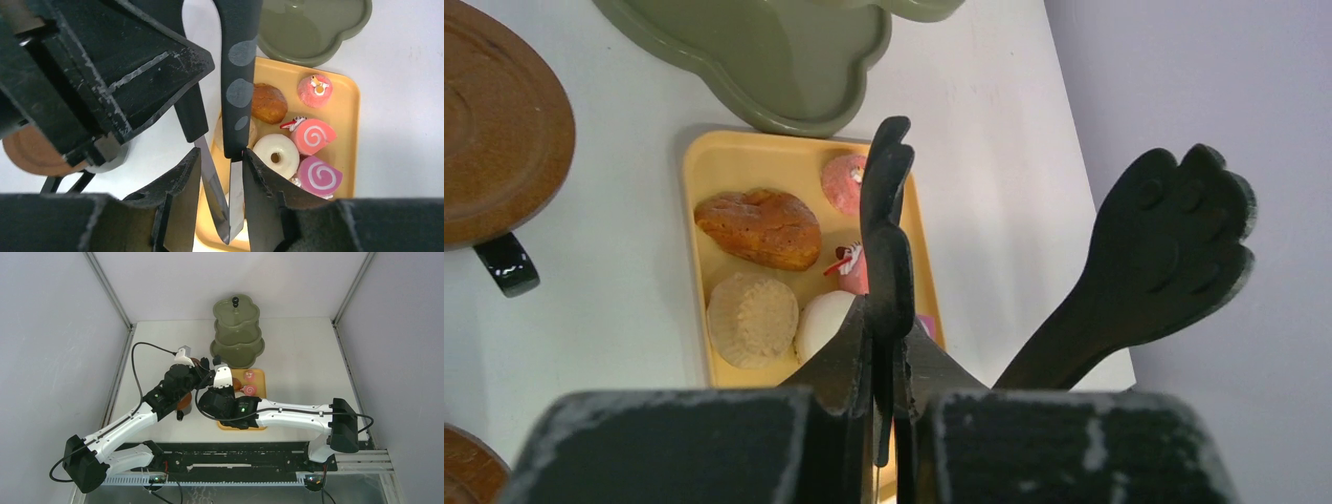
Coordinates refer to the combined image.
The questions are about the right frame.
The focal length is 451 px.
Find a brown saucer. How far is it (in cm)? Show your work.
Pixel: (496, 126)
Endpoints: (509, 29), (509, 231)
Size in pixels = 231 - 29 = 202 px
True size: about 8.9 cm
Distance from the camera = focal length * true size / size in pixels = 451 * 8.9 / 202 = 19.9 cm
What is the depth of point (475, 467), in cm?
14.5
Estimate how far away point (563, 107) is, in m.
0.203
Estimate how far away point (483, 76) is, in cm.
18.9
